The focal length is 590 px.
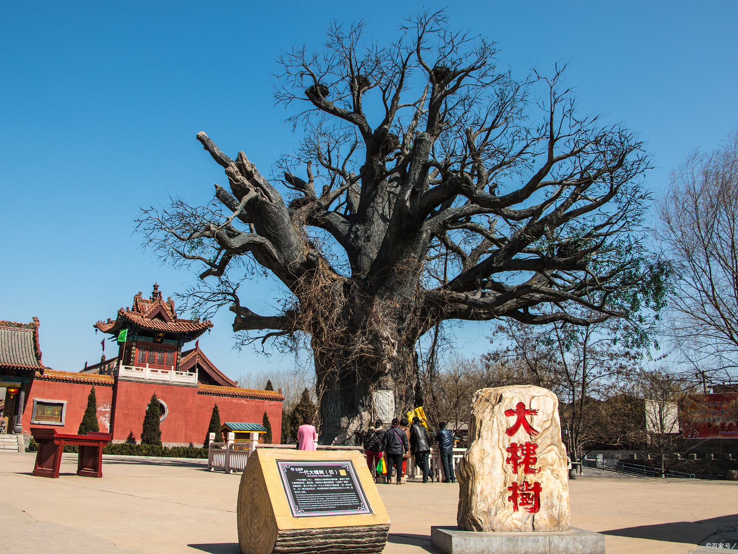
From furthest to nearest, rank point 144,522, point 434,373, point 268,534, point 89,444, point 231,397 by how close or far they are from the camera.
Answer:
point 231,397 > point 434,373 > point 89,444 > point 144,522 > point 268,534

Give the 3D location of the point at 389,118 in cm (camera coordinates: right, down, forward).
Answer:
(47, -366, 1373)

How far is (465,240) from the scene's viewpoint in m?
16.2

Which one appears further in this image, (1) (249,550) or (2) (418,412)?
(2) (418,412)

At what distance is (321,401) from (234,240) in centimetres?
426

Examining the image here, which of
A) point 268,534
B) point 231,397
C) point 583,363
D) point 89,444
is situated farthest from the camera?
point 231,397

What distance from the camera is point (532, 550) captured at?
4632 mm

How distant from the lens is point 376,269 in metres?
13.2

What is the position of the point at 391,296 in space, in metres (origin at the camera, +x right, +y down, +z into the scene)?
(0.48, 0.42, 12.87)

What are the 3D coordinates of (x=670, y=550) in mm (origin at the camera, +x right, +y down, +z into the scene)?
(2464, 2229, 4910)

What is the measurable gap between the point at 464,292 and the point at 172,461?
11881 millimetres

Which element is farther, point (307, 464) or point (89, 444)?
point (89, 444)

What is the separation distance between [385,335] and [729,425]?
19.7 metres

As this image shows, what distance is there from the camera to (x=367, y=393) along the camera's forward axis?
12.8 meters

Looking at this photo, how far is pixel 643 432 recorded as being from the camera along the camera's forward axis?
2223 centimetres

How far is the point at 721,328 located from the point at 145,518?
14439mm

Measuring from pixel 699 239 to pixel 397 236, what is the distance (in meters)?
8.65

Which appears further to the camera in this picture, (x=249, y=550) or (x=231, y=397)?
(x=231, y=397)

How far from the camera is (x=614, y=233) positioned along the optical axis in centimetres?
1227

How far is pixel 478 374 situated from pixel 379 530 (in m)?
31.4

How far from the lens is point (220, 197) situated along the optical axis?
1282 cm

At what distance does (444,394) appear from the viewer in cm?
1612

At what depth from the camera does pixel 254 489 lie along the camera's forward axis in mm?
4141
